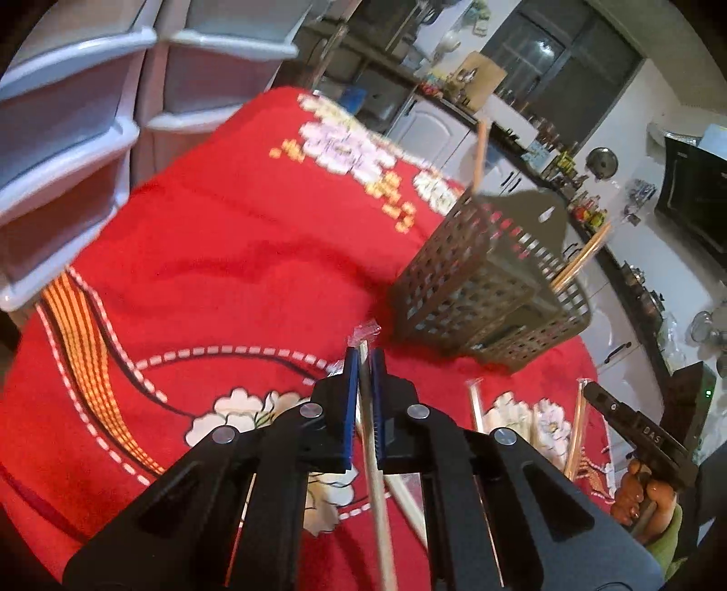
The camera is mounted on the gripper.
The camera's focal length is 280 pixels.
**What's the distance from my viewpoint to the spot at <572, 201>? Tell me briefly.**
I'd say 1686 millimetres.

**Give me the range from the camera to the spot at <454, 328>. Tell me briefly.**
Roughly 223 millimetres.

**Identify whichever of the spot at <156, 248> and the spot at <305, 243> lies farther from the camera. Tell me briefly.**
Looks like the spot at <305, 243>.

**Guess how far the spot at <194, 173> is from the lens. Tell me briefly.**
That's 224 millimetres.

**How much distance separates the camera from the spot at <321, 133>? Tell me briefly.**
It's roughly 392 millimetres from the lens.

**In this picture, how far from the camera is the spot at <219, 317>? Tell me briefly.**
Roughly 161 millimetres.

